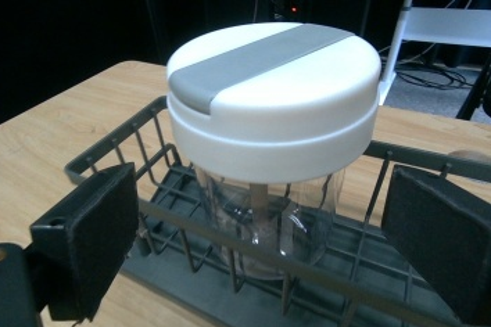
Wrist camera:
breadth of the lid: 7 cm
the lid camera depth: 9 cm
